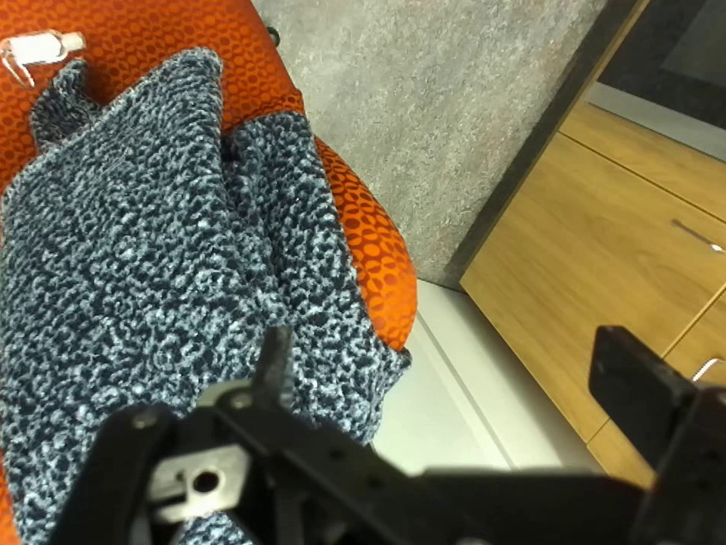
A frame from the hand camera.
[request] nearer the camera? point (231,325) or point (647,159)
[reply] Point (231,325)
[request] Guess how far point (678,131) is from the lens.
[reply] 105.5 cm
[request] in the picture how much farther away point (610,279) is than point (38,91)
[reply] 40.8 cm
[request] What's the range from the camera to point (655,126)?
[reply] 109.9 cm
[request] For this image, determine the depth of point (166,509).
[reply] 10.7 cm
